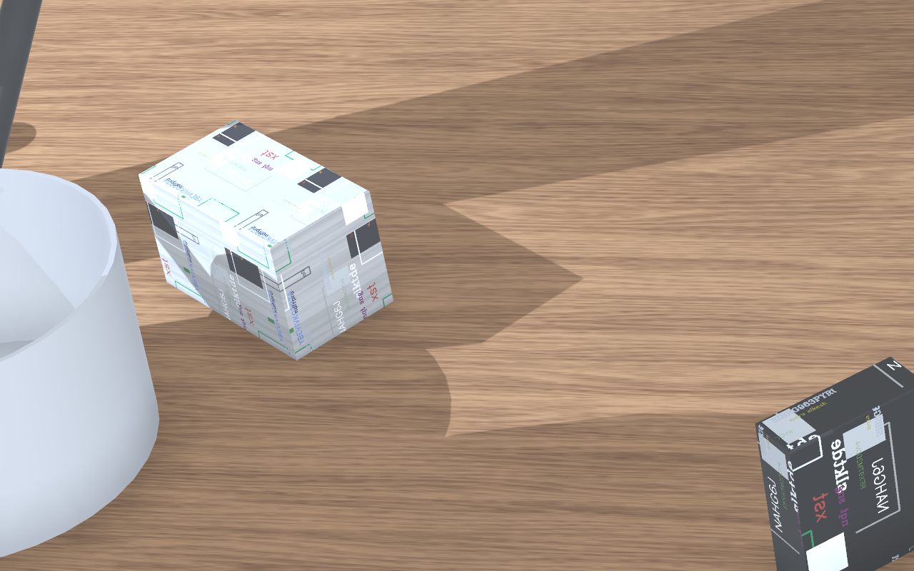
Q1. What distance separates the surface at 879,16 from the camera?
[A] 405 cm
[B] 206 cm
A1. [B]

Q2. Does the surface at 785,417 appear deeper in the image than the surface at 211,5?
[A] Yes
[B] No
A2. [B]

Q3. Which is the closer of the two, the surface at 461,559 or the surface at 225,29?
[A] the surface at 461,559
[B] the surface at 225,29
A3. [A]

